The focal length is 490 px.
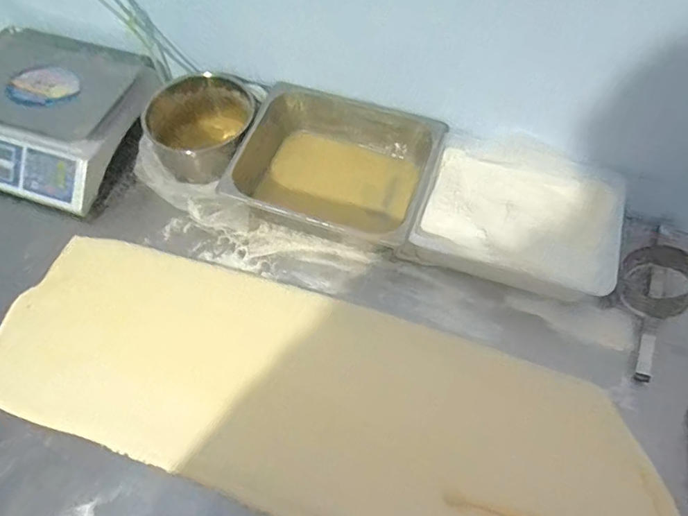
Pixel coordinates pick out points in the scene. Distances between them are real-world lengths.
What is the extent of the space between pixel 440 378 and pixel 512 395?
0.338ft

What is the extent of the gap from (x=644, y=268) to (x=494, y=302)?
256mm

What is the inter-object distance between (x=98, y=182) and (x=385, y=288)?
563 millimetres

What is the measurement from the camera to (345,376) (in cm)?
72.5

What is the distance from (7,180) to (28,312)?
26.4 centimetres

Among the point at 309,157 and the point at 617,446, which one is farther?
the point at 309,157

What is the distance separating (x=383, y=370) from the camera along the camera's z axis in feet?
2.364

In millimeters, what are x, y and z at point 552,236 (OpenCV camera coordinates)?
(326, -33, 765)

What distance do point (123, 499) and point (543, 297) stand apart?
68.9 centimetres

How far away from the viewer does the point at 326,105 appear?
2.995 feet

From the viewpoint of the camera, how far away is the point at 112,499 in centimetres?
67.9

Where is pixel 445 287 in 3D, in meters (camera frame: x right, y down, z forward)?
(0.167, 0.048, 0.801)

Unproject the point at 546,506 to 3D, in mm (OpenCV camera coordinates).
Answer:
(255, 314, 617)

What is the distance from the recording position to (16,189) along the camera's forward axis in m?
0.901

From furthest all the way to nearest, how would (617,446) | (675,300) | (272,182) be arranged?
(272,182)
(675,300)
(617,446)

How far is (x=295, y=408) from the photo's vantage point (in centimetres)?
72.1

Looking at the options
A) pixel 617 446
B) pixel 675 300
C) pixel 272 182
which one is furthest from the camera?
pixel 272 182

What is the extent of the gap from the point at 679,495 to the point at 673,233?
1.381ft

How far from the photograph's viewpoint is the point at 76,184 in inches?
34.52

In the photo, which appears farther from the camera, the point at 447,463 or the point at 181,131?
the point at 181,131

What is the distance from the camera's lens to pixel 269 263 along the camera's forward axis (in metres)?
0.845

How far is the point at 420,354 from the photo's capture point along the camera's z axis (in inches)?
28.55
